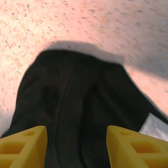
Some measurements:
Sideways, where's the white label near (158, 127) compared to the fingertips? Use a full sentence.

The left-right offset of the white label near (158, 127) with respect to the end effector is 73 mm to the right.

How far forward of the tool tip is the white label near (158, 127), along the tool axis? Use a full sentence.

Ignoring sideways offset, the white label near (158, 127) is ahead of the fingertips along the gripper's pointing direction by 31 mm.

